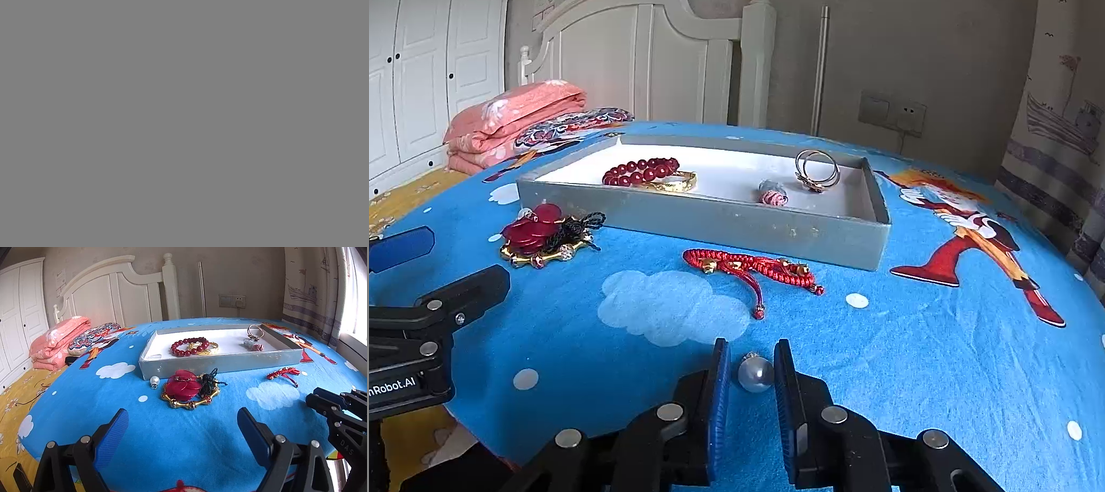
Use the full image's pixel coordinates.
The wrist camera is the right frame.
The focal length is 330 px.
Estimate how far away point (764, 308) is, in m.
0.163
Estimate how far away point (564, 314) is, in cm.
14.8
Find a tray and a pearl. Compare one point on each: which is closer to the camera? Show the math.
Tray: pixel (728, 219), depth ≈ 19.8 cm
Pearl: pixel (754, 375), depth ≈ 11.9 cm
Depths: 11.9 < 19.8
Closer to the camera: pearl
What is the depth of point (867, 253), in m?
0.190
